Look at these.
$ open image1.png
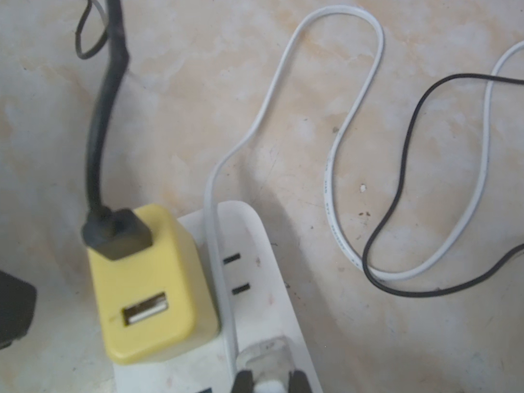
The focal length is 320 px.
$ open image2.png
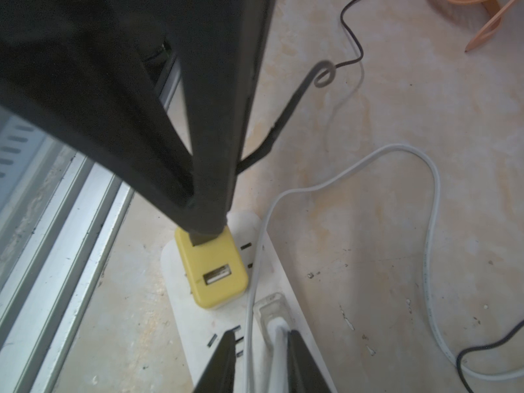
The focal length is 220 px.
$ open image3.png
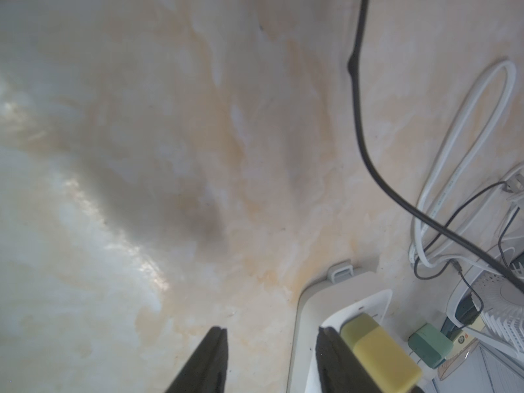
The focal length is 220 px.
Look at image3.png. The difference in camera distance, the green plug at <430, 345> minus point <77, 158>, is 24.0cm.
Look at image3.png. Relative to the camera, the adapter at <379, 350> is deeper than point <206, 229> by 3.5cm.
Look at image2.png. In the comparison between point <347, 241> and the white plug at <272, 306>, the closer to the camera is the white plug at <272, 306>.
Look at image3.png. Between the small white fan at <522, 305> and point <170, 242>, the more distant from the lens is the small white fan at <522, 305>.
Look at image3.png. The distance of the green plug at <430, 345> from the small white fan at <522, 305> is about 12.4cm.
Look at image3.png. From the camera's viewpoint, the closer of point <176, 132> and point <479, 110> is point <176, 132>.
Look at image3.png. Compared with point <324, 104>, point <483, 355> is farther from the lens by 49.5cm.
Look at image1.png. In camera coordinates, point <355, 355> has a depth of 14.5cm.
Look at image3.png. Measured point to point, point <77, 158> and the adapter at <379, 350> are 19.6cm apart.
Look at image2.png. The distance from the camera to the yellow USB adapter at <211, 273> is 10.3cm.
